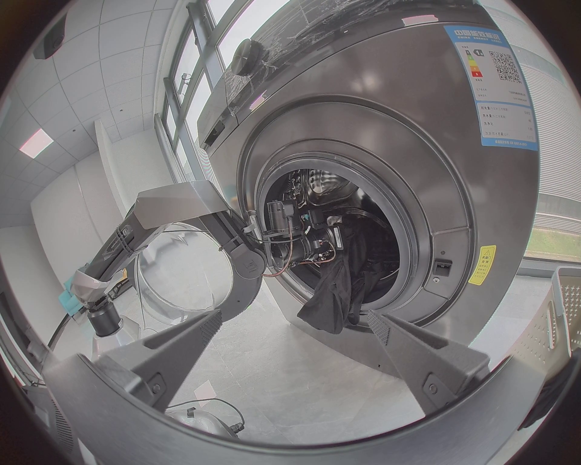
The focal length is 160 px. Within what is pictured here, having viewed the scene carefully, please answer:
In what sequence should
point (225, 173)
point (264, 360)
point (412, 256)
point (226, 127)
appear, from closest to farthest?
point (412, 256), point (226, 127), point (225, 173), point (264, 360)

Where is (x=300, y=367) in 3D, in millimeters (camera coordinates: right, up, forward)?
(37, -492, 461)

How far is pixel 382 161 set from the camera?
0.142 metres

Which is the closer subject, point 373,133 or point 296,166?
point 373,133

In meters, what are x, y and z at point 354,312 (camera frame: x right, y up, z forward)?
(0.134, -0.171, 0.297)

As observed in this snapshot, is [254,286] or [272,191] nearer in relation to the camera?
[272,191]

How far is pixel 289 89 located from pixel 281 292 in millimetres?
517

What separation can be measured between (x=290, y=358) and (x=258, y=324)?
0.254 m

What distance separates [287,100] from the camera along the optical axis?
0.163 m

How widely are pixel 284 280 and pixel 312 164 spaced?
0.346m

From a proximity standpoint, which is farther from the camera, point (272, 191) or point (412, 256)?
point (272, 191)

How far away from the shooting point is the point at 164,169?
9.947ft

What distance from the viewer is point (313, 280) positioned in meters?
0.398

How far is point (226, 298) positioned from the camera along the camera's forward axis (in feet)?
1.406

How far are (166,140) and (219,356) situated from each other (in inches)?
168.98

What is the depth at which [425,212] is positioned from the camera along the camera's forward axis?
134 mm

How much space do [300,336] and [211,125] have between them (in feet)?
2.508

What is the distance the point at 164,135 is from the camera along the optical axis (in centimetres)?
263.1

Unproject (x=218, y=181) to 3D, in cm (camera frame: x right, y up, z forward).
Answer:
(-20.3, 14.4, 40.9)

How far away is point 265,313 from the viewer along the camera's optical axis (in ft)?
2.483

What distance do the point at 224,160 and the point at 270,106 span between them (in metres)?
0.203

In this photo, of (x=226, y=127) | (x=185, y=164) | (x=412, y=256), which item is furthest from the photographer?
(x=185, y=164)

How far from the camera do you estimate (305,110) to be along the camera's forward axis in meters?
0.160
